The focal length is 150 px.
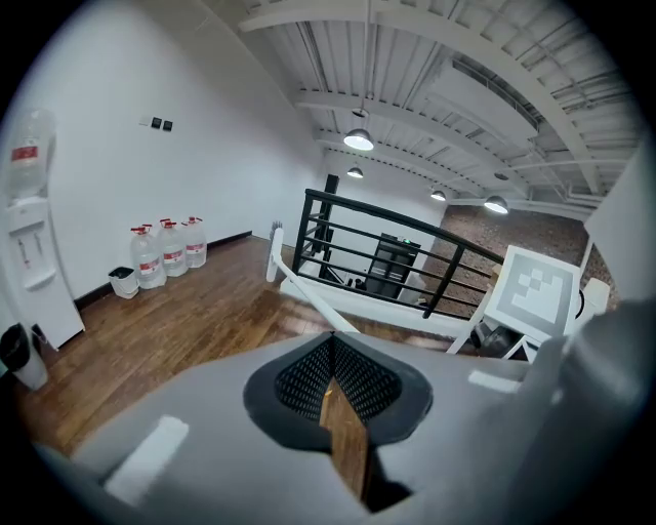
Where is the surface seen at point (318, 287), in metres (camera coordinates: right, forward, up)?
(-0.101, 1.497, -0.284)

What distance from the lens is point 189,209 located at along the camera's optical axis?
4.202 ft

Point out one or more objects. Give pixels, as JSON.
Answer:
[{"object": "black railing", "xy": [378, 241]}]

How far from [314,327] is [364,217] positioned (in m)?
5.094

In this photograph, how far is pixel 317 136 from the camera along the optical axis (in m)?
3.803

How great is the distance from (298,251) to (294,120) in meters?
3.062

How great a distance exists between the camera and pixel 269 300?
4.151ft

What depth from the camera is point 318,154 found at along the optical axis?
461.4cm

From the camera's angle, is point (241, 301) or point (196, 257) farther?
point (196, 257)

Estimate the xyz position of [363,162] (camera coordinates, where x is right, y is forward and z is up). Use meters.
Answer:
(1.320, 5.263, 3.659)

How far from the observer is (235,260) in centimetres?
171.0

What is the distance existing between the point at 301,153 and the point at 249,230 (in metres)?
2.482

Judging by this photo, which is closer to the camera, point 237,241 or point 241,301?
point 241,301

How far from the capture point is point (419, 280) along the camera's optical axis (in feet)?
19.578

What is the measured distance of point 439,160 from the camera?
3339 mm

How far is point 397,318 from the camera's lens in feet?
4.516

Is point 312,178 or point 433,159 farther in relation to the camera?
point 312,178

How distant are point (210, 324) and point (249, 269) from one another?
854 millimetres
